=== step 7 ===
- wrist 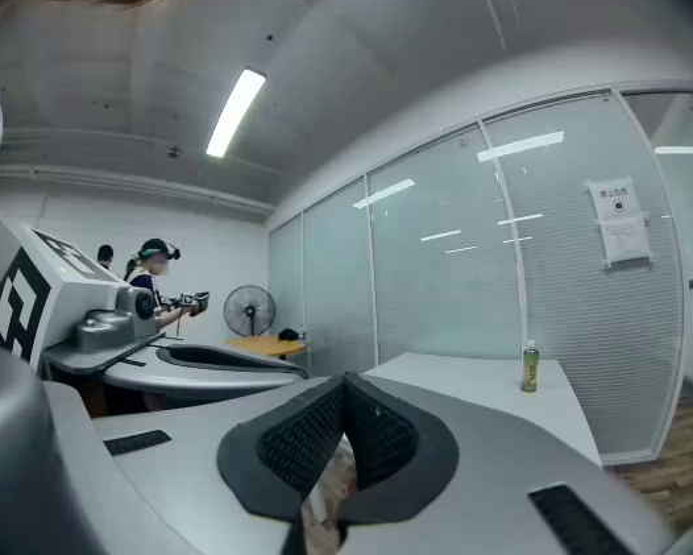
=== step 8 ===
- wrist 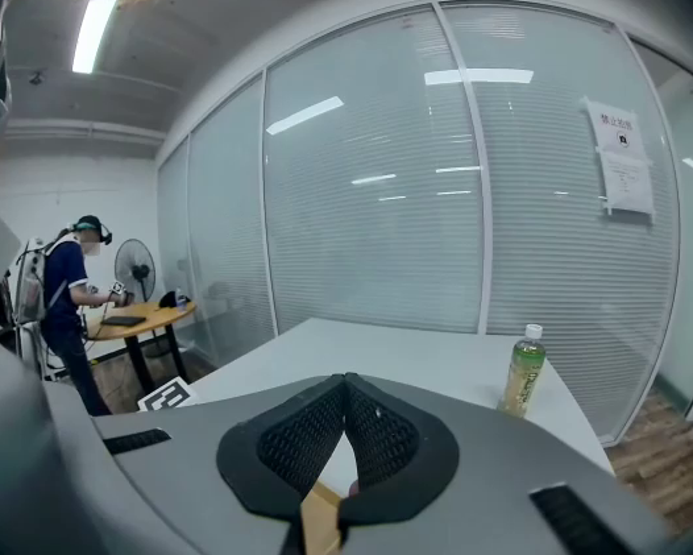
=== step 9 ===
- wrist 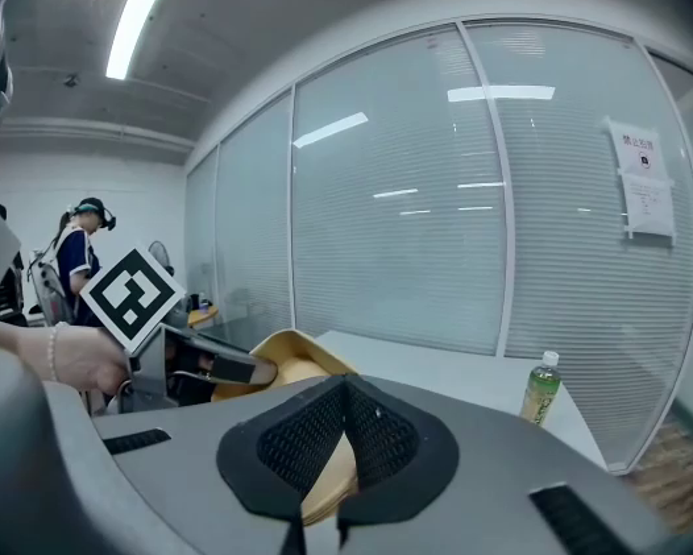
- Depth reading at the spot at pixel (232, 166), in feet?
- approx. 4.7 ft
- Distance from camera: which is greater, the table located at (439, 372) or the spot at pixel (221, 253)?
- the spot at pixel (221, 253)
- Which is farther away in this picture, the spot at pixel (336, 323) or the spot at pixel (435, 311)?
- the spot at pixel (336, 323)
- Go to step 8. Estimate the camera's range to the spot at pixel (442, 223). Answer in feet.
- approx. 2.3 ft
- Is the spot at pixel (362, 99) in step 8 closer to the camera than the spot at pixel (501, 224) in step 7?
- yep
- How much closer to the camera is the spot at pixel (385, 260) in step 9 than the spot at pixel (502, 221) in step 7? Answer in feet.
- 0.6 ft
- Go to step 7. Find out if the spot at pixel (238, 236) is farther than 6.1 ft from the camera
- yep
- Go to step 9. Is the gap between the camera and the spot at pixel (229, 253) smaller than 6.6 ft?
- yep
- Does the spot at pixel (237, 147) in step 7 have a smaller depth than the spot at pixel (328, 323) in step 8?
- nope
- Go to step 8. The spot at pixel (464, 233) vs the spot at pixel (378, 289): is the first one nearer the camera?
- yep
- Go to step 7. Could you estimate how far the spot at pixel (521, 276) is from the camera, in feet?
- approx. 3.1 ft
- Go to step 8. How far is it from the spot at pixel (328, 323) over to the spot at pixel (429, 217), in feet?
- approx. 2.1 ft
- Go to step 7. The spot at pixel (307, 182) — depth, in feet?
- approx. 8.2 ft
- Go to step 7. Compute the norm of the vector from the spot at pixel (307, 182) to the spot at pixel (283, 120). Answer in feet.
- approx. 3.2 ft
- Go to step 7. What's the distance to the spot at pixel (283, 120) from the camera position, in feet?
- approx. 7.4 ft
